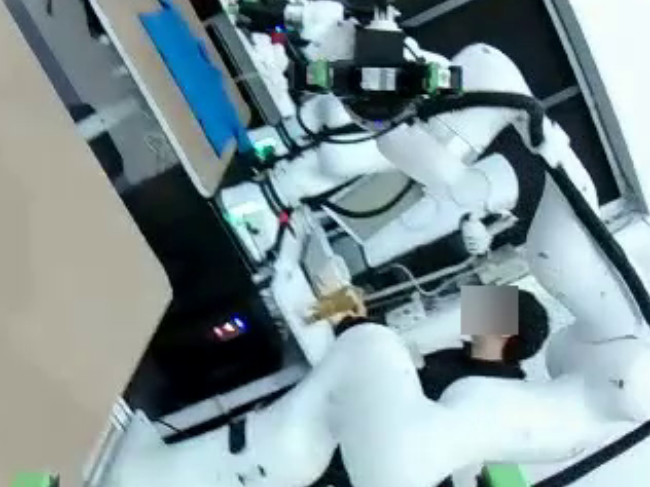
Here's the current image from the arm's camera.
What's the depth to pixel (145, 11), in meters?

2.038 meters.

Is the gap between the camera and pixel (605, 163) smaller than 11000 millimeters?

Yes.

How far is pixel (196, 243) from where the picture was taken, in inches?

77.8 inches.

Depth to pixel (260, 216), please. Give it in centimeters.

201.4 centimeters.

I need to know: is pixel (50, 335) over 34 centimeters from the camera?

Yes.

